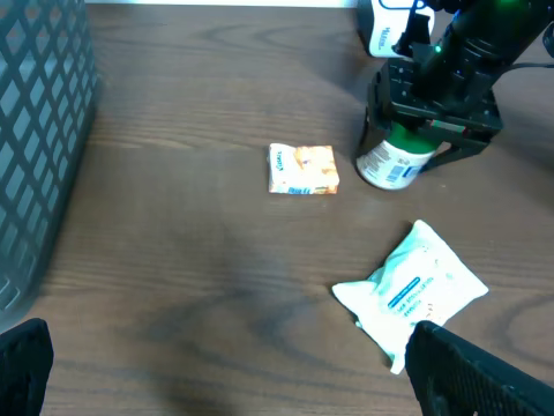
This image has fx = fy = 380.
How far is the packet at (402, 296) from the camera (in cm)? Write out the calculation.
Physical span ≈ 11.2 cm
Edge pixels: (364, 331), (452, 251)
Span in the image = √((452 - 364)² + (331 - 251)²) = 119 px
Depth = focal length × physical span / span in the image = 380 × 11.2 / 119 = 35.8 cm
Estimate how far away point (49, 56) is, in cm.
30.8
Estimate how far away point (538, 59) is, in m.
0.567
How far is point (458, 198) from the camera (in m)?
0.417
